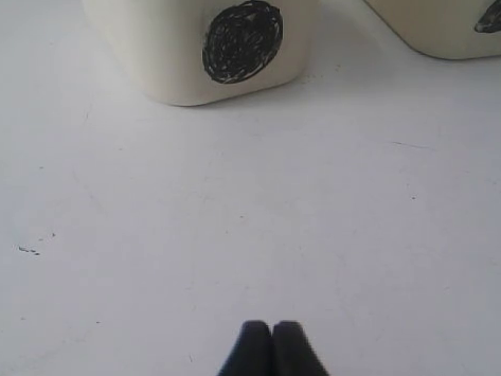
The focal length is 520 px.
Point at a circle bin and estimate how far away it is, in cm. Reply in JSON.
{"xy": [196, 47], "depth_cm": 36.8}
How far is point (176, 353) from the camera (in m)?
0.257
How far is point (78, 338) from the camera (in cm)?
26.2
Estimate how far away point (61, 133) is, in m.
0.385
